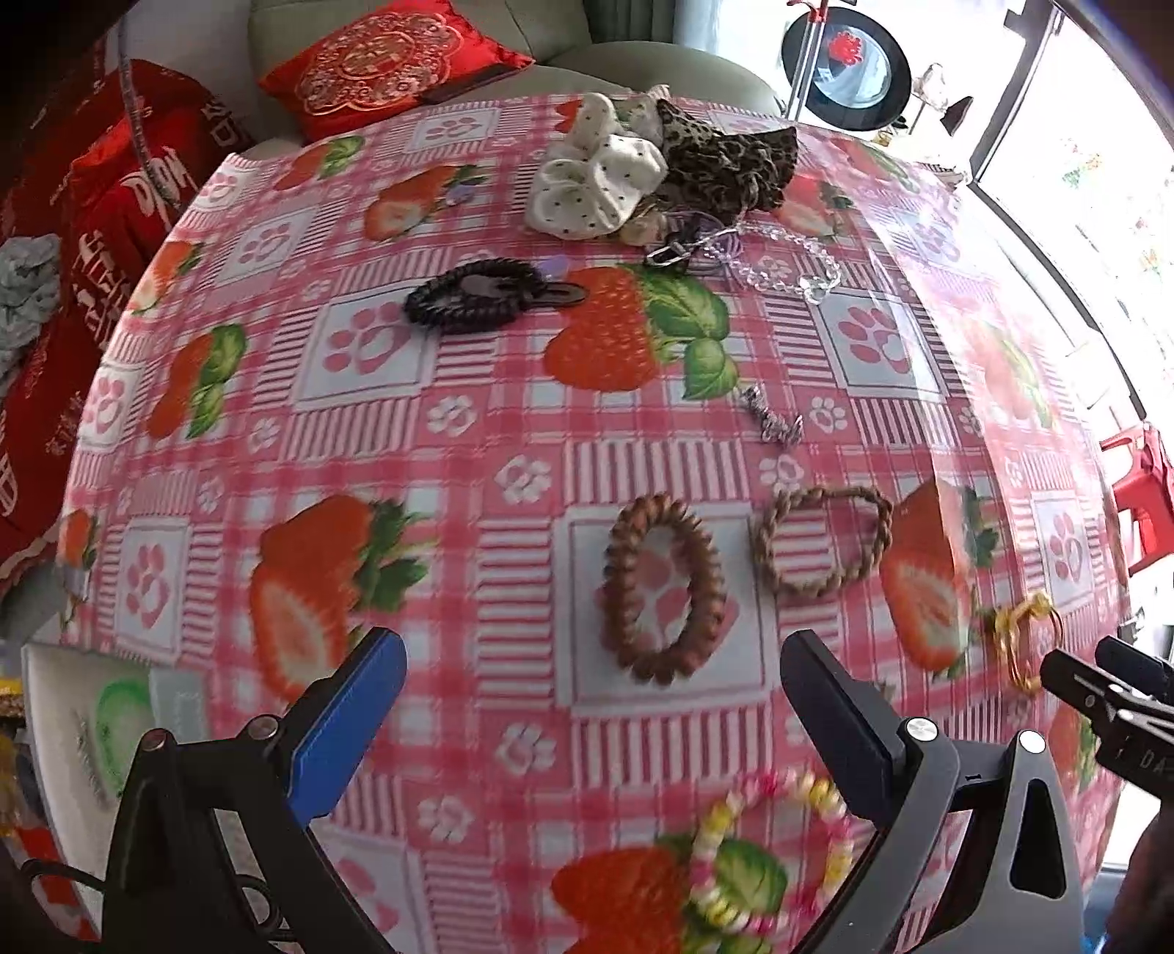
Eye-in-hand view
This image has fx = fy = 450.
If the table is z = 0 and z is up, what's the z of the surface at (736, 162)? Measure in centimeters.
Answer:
3.1
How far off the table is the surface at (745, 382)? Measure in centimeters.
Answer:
0.0
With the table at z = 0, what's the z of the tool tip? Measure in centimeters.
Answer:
1.6
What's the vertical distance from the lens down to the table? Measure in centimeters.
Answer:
15.1
